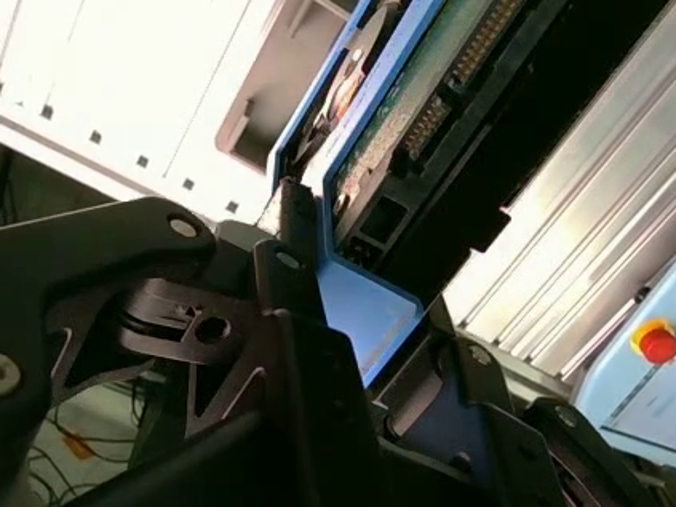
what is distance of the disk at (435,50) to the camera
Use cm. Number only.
13.6
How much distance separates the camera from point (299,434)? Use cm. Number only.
7.8
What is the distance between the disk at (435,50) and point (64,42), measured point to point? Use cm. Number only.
40.8
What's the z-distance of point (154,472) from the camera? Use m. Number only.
0.070
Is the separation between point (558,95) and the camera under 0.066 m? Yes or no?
no
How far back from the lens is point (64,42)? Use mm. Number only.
461
